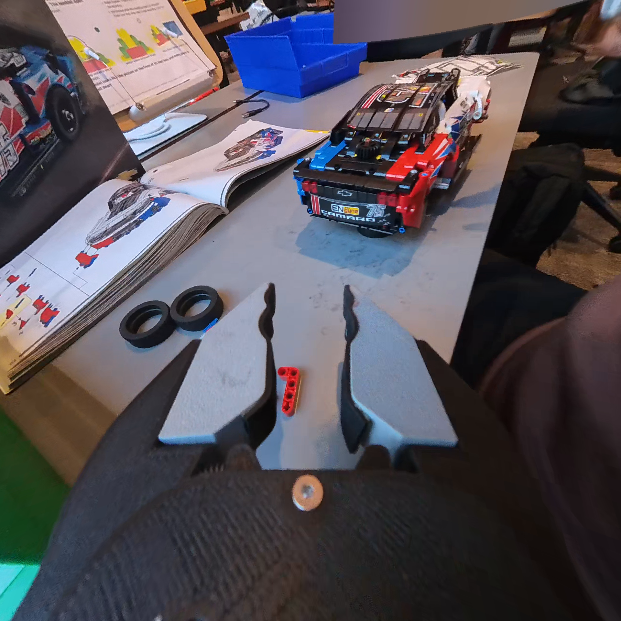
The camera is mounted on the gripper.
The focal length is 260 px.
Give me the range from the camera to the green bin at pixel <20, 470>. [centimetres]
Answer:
14.1 centimetres.
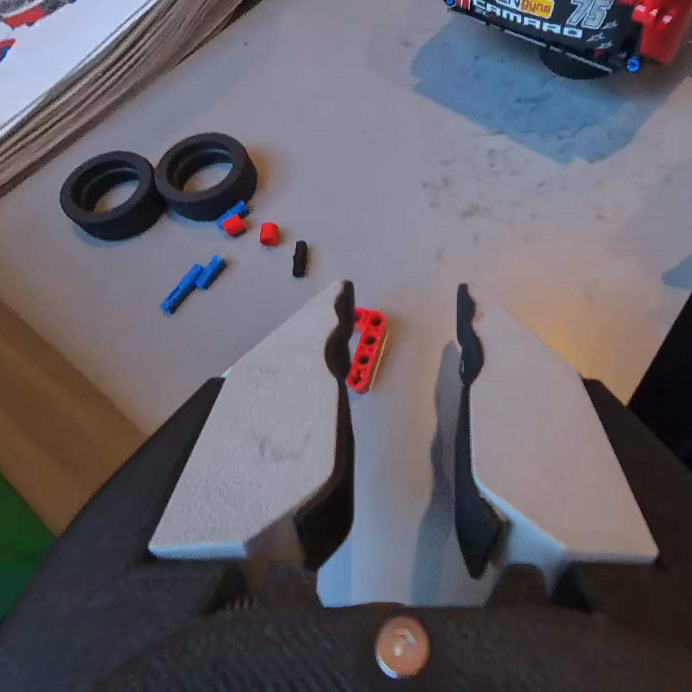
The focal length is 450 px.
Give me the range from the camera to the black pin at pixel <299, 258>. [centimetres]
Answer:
19.3 centimetres.
